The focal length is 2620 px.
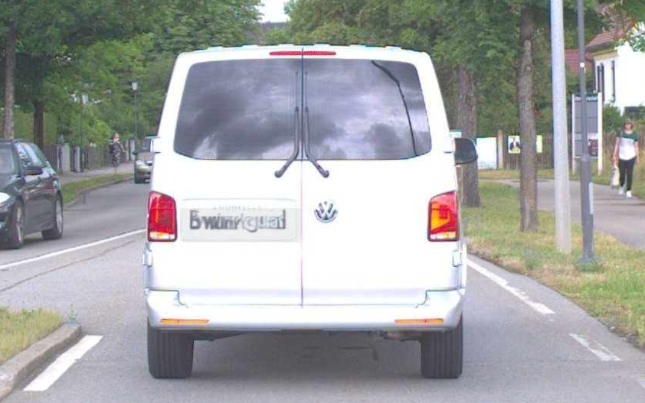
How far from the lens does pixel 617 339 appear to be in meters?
18.6

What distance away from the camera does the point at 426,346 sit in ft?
48.1

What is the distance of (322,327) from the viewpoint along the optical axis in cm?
1432

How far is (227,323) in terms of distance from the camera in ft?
47.1

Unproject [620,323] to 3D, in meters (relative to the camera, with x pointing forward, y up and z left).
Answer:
(20.25, -0.93, -2.29)

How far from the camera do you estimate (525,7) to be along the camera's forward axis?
112 ft

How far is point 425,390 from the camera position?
15.0 metres

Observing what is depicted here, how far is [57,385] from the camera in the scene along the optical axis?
15.4 m

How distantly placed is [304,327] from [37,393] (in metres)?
1.71

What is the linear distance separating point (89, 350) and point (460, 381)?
11.4 feet

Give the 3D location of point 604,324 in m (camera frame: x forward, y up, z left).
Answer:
(20.05, -0.94, -2.16)

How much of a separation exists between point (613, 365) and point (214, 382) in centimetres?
268

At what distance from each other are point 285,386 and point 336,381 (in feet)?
1.00

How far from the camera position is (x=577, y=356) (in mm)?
17121

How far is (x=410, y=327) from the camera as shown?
14278mm

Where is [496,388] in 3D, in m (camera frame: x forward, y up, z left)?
(15.21, -1.08, -1.01)

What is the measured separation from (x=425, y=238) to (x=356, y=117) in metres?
0.76

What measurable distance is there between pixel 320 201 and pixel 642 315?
704 cm
